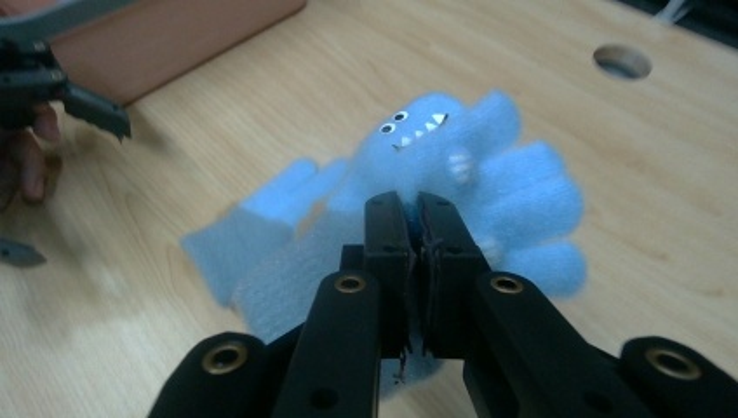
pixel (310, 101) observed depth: 0.317 meters
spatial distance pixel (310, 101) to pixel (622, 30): 0.312 meters
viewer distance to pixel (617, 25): 0.372 meters
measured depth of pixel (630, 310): 0.222 meters
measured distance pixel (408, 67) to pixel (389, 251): 0.297 meters
